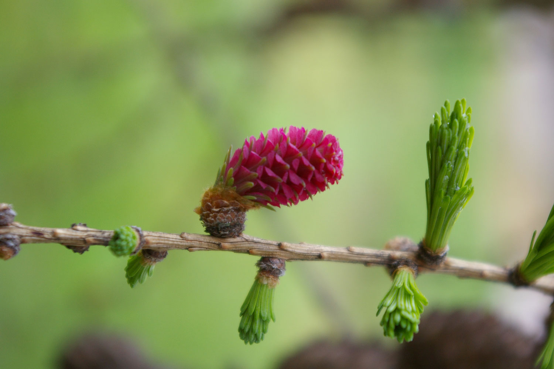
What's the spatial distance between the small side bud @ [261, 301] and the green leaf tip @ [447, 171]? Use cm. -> Just about 2.6 cm.
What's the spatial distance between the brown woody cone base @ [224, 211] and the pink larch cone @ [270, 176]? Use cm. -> Just about 0.7 cm.
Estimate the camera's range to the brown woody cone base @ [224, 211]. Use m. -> Around 0.057 m.
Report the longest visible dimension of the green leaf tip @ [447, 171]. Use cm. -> 1.7 cm.
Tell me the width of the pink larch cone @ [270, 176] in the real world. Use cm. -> Close to 0.8 cm.
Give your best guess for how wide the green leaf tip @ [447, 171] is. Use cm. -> Approximately 0.5 cm.
